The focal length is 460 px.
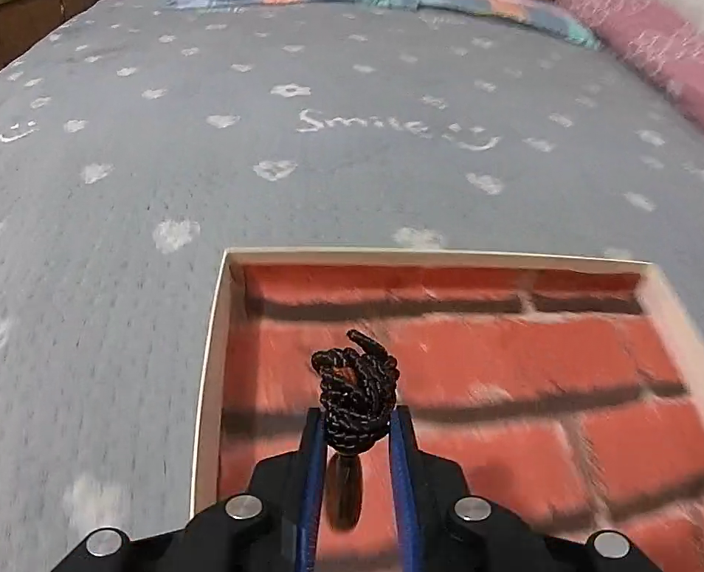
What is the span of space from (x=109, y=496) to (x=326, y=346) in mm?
153

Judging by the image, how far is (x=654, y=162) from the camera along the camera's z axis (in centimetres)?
55.6

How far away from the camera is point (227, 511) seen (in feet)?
0.232

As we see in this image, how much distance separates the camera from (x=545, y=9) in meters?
1.176

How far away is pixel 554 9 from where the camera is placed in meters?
1.210

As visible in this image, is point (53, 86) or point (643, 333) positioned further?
point (53, 86)

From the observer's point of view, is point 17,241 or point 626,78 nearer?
point 17,241

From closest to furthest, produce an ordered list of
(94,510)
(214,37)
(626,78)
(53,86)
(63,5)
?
1. (94,510)
2. (53,86)
3. (214,37)
4. (626,78)
5. (63,5)

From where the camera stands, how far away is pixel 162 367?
0.833 ft

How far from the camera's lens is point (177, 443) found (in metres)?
0.221

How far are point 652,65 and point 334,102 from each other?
3.191 ft

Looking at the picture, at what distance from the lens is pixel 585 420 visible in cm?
24.7

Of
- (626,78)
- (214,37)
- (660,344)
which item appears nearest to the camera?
(660,344)

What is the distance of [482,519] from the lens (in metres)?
0.069

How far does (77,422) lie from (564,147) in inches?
23.40

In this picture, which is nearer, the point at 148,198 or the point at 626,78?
the point at 148,198

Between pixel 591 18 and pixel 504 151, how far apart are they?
1.146 m

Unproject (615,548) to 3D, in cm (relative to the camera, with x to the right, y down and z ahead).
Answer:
(4.3, 4.1, 5.5)

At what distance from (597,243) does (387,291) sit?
22.5 centimetres

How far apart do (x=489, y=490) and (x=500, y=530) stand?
16.9 cm

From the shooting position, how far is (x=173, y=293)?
0.297 m

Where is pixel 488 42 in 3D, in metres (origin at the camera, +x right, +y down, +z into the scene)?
(0.316, -0.575, 0.930)

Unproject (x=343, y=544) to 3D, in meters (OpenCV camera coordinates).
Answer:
(-0.004, 0.121, 0.190)
